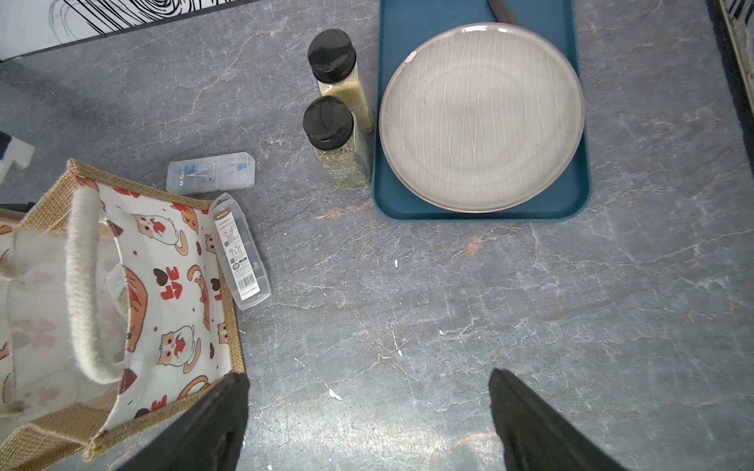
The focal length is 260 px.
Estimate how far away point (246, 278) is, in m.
0.314
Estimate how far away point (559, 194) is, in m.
0.274
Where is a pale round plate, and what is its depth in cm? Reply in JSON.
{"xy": [483, 110], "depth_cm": 29.6}
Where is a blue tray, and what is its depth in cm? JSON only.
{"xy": [412, 20], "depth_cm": 33.8}
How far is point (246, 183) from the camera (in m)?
0.345
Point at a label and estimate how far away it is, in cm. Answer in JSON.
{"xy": [231, 241], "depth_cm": 32.9}
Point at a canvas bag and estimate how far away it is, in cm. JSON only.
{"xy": [64, 373], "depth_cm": 25.7}
